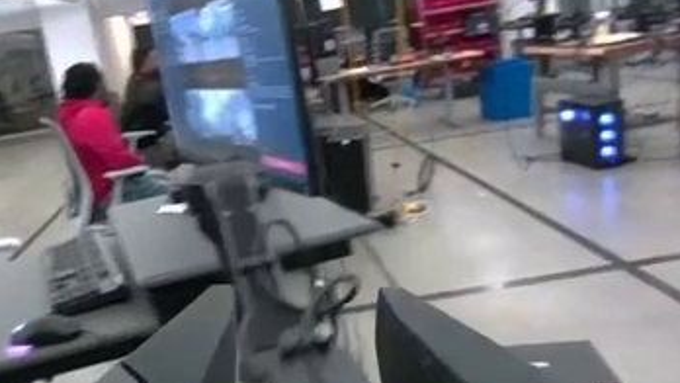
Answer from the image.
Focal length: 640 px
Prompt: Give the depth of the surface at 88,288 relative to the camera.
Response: About 1154mm.

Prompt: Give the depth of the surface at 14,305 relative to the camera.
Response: About 1164mm.

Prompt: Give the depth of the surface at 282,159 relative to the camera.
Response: About 1034mm.

